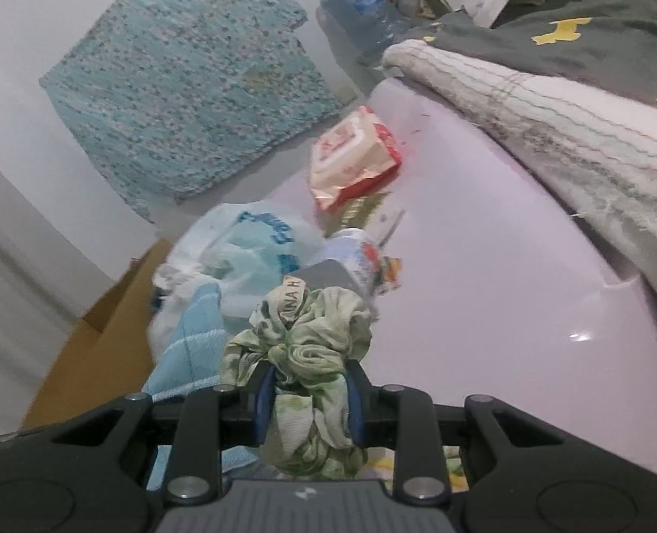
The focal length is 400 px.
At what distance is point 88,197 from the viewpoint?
176.3 cm

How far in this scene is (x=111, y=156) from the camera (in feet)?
6.139

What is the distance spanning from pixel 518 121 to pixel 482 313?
0.188 meters

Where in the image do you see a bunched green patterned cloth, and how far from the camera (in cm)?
(311, 335), 12.8 cm

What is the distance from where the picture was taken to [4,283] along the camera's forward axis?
1.389 metres

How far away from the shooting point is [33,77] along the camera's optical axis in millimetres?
1562

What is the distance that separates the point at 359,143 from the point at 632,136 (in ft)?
1.116

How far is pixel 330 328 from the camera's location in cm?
12.9

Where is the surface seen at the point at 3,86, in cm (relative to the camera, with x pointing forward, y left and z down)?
(144.2, 174.8, -101.3)

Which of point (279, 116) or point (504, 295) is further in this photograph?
point (279, 116)

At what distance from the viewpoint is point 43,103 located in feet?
5.473

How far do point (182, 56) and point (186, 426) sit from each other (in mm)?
2026

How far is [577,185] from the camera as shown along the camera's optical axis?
24.0 cm

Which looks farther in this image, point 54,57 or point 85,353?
point 54,57

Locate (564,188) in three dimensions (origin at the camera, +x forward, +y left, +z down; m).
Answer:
(0.257, -0.179, -0.059)

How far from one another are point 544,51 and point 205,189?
1899 millimetres

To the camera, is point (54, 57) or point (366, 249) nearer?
point (366, 249)

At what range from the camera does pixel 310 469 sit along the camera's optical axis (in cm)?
11.4
